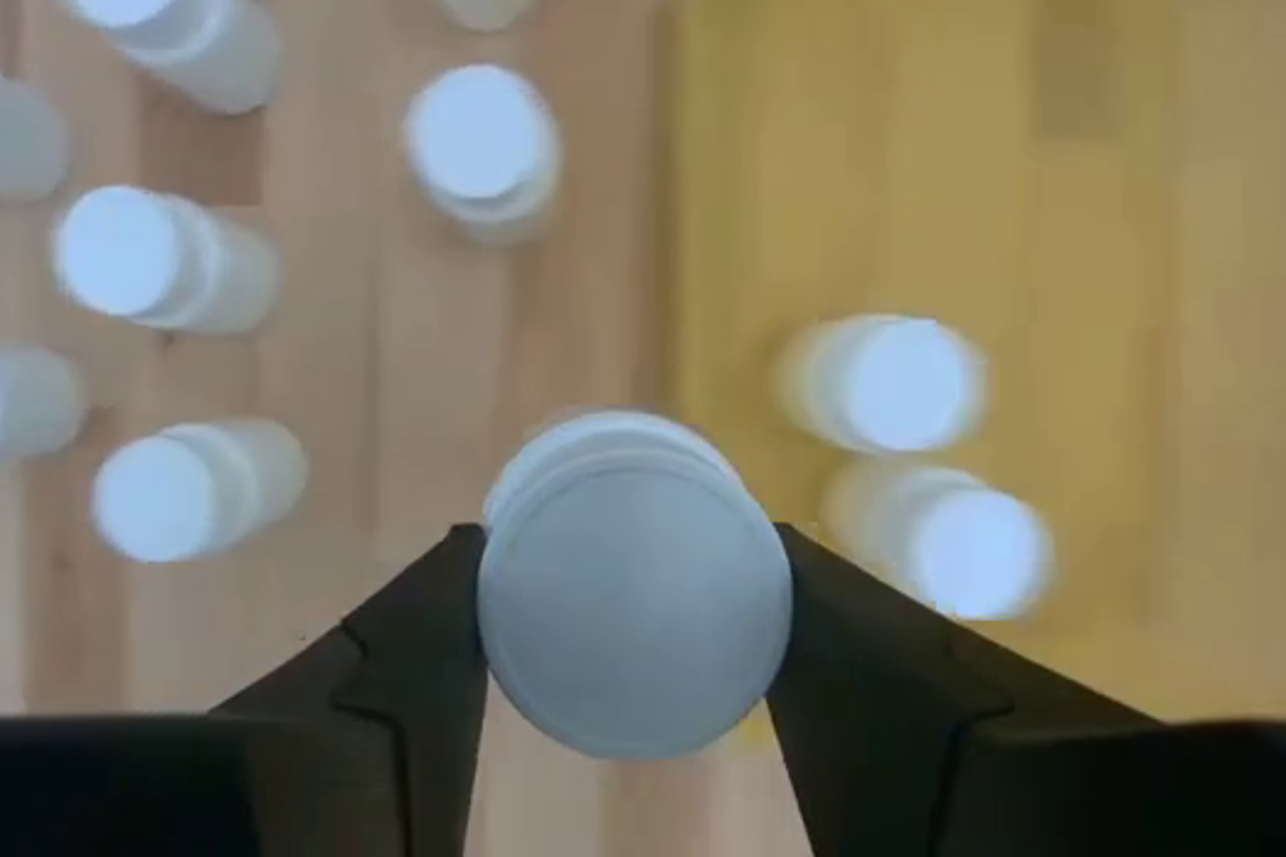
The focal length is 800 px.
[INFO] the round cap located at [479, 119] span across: 0.036 meters.
